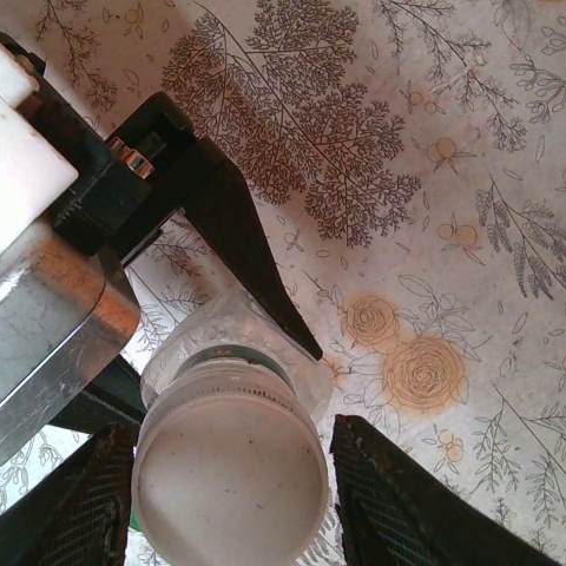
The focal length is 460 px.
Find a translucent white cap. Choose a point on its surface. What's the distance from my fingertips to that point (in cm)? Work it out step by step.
Where the fingertips would meet: pixel (235, 441), depth ≈ 9.6 cm
Translucent white cap: pixel (230, 482), depth ≈ 8.9 cm
Forward = object depth - fingertip depth = 8.9 - 9.6 = -0.7 cm
Right of the fingertips ≈ -0.1 cm
Down from the fingertips ≈ 0.6 cm
Distance = √(forward² + right² + down²) = √((-0.7)² + (-0.1)² + 0.6²) = 0.9 cm
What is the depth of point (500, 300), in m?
0.243
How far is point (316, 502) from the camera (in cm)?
8.8
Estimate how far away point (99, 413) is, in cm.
15.4
